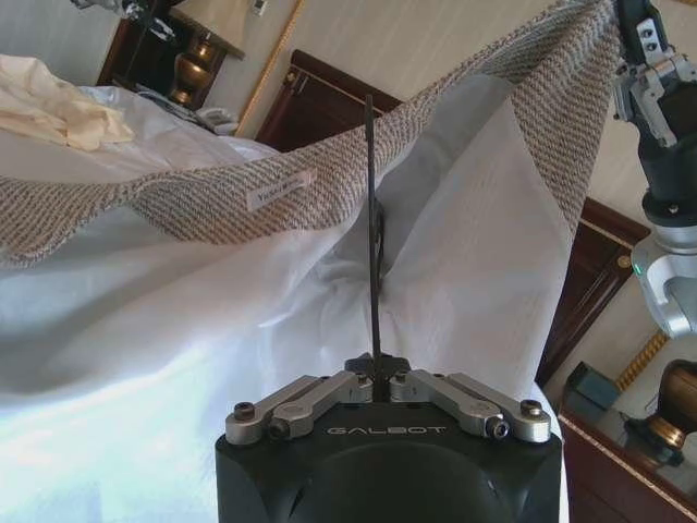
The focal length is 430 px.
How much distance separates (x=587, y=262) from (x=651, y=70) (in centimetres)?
152.3

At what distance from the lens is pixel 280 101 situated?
2.349 m

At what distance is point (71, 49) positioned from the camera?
306.0 centimetres

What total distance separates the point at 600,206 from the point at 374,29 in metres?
1.394

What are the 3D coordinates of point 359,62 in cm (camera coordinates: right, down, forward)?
(4.7, -105.3, 220.1)

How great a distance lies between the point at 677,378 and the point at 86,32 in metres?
3.971

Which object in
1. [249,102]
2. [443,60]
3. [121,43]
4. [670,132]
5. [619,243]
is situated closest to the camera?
[670,132]

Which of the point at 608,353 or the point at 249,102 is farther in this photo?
the point at 249,102

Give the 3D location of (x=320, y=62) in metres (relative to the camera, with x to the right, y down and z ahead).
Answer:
(-0.157, -1.066, 2.226)

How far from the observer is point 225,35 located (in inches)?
90.64

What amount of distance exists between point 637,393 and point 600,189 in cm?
79.0

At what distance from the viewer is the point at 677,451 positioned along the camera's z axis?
1.335 metres

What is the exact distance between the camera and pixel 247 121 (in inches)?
99.59

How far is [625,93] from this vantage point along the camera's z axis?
1.083 feet

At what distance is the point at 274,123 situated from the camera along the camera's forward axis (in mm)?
2369

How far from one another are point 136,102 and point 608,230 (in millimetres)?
1778

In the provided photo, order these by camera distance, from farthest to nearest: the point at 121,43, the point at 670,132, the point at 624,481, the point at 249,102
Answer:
1. the point at 121,43
2. the point at 249,102
3. the point at 624,481
4. the point at 670,132

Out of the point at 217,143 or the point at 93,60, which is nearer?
the point at 217,143

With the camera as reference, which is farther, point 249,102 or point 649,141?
point 249,102

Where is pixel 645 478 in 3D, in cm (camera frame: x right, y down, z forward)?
(77.9, 56.1, 112.7)

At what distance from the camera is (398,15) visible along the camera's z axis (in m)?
2.112

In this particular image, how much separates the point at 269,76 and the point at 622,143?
1.835 meters

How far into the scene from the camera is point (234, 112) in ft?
8.484
